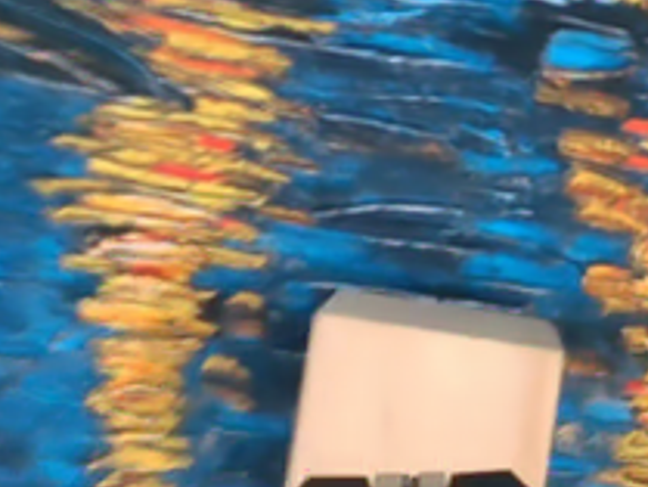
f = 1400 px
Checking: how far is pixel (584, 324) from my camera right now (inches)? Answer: 14.9in.
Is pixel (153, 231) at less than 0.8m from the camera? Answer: Yes.
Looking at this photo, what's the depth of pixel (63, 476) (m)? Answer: 0.394m.
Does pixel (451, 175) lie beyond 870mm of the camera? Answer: No.
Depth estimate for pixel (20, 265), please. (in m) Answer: 0.393m.
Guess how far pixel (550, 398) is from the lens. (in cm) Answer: 32.1cm.
